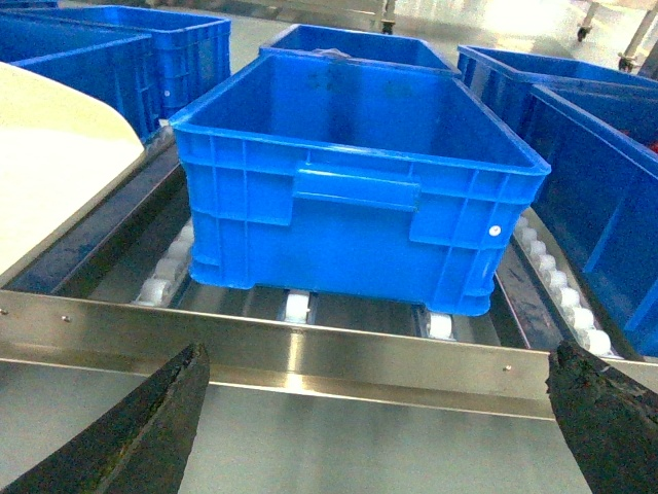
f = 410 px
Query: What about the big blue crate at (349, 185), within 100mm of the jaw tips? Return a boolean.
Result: false
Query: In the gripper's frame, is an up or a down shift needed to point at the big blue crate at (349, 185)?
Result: down
